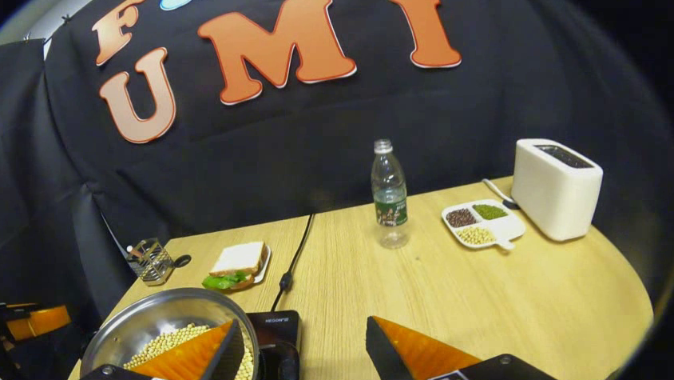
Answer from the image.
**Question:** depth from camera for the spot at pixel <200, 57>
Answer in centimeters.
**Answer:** 55 centimeters

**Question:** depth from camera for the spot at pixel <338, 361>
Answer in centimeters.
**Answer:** 26 centimeters

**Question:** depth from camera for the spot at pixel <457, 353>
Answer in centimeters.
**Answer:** 9 centimeters

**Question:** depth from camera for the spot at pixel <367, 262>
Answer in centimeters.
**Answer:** 45 centimeters

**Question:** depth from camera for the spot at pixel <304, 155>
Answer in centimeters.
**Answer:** 69 centimeters

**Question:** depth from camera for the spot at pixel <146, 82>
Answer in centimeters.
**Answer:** 56 centimeters

